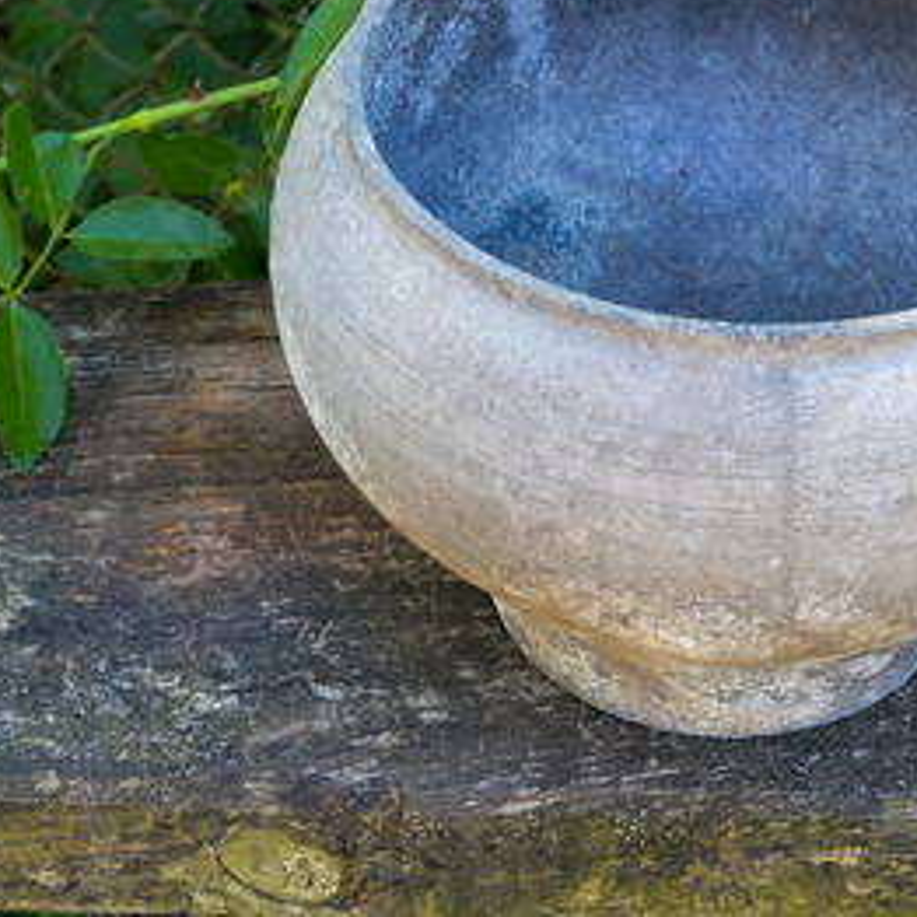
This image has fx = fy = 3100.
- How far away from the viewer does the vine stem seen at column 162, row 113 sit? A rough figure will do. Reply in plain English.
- Roughly 96 cm from the viewpoint.
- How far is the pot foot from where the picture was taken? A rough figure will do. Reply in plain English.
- It's roughly 84 cm from the lens.
